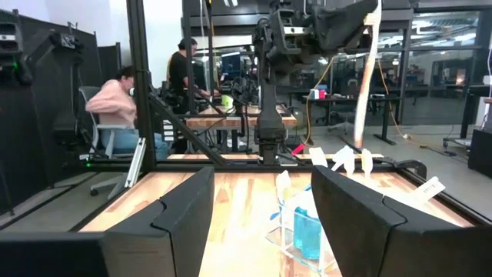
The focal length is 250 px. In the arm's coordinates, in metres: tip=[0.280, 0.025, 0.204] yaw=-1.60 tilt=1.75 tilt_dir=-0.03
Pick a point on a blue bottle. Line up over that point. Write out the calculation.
Blue bottle: at (311, 231)
Spot straight below the gripper: below the image
Gap right in the image ~ 0.081 m
Gap up in the image ~ 0.236 m
Image right, in the arm's axes = (cos(yaw), sin(yaw)) = (cos(-1.60), sin(-1.60)) = (-0.029, -1.000)
Image up, in the arm's axes = (-sin(yaw), cos(yaw)) = (1.000, -0.029)
Move = gap right * image right + gap up * image up = 0.081 * (-0.029, -1.000) + 0.236 * (1.000, -0.029) = (0.234, -0.088) m
Target = tip + move = (0.280, 0.025) + (0.234, -0.088) = (0.514, -0.063) m
Length of the move = sqrt(0.234**2 + (-0.088)**2) = 0.250 m
Lined up before the move (within 0.02 m)? 0.250 >= 0.02, so no
